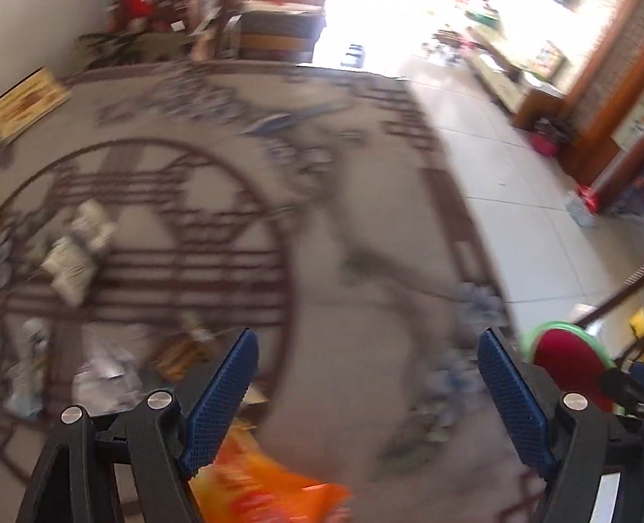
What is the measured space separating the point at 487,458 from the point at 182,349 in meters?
0.281

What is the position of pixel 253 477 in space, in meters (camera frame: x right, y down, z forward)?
(-0.045, 0.128, 0.171)

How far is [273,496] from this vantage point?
16.5 cm

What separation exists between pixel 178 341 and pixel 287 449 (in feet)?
0.419

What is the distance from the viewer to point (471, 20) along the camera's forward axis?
259.9 cm

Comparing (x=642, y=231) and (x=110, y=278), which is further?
(x=642, y=231)

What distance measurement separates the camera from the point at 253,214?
35.7cm

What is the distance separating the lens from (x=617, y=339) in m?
1.240

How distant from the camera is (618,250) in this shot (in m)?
1.611

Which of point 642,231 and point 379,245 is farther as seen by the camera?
point 642,231

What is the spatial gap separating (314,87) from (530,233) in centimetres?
148.5

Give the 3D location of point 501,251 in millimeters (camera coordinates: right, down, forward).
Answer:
(821, -39, 1409)

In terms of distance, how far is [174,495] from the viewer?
0.052 meters

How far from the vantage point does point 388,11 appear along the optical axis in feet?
10.256

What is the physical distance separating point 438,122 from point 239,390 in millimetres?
2181

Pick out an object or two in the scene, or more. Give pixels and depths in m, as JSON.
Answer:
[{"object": "table", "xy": [357, 259], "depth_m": 0.345}, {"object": "orange wrapper", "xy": [269, 508], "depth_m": 0.157}]

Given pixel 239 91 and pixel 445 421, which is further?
pixel 239 91

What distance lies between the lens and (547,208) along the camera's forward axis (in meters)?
1.661
